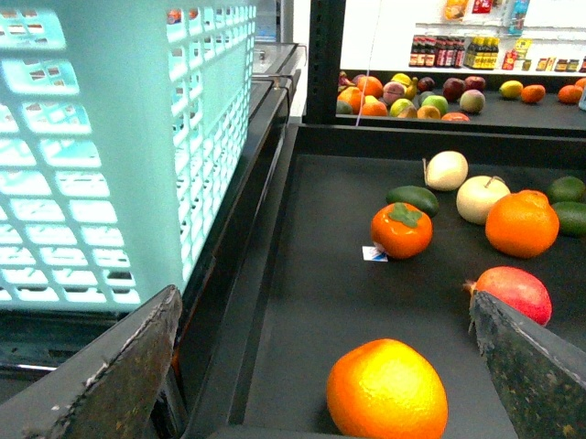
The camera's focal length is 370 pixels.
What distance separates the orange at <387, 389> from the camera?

28.6 cm

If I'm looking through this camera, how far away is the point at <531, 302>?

40.6 cm

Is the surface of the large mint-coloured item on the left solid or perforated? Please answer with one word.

Perforated

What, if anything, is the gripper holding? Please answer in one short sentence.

The gripper is not holding anything.

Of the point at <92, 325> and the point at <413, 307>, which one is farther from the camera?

the point at <413, 307>

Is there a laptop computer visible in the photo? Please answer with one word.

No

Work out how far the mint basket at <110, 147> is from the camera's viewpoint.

15.6 cm

